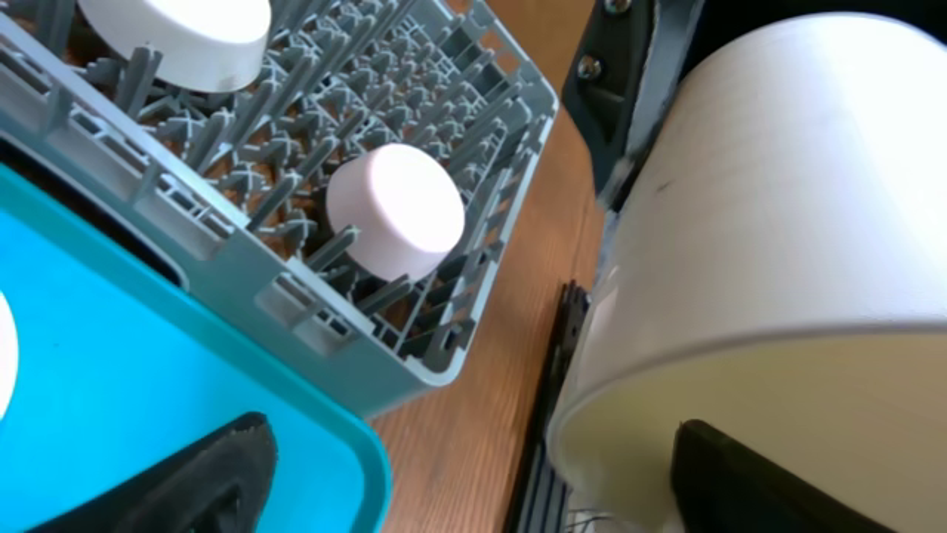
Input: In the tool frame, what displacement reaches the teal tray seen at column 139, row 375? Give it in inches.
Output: The hand-frame displacement from the fingertips to the teal tray seen at column 139, row 375 is 8.0 inches to the left, 4.4 inches down and 6.2 inches forward.
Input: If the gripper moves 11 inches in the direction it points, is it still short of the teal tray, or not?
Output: nope
